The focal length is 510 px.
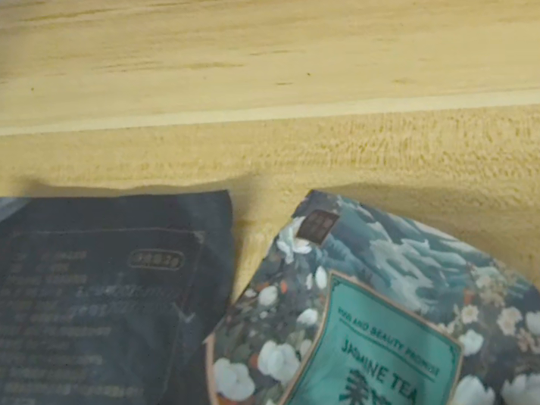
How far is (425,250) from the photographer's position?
0.11m

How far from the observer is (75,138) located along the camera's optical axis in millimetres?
169

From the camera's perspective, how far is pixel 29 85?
18.7cm

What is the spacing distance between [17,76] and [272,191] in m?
0.11

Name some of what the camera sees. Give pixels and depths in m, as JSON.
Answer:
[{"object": "green patterned tea bag", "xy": [373, 334], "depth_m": 0.102}]

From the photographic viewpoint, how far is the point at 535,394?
0.287 ft

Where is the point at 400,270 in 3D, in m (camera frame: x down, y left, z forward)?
(0.014, -0.029, 0.108)

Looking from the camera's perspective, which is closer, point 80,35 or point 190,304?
point 190,304

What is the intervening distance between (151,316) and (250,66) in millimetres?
73

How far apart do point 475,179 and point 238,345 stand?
65 millimetres

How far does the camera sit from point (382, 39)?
14.3cm

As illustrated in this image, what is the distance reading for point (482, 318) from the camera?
95 millimetres

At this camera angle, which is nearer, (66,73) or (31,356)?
(31,356)

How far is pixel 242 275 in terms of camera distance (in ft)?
0.42

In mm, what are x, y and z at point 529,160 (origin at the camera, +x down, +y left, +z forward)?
(-9, -63, 113)

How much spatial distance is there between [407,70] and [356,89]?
0.01 meters

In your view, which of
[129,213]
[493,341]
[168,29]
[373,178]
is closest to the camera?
[493,341]

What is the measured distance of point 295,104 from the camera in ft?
0.48
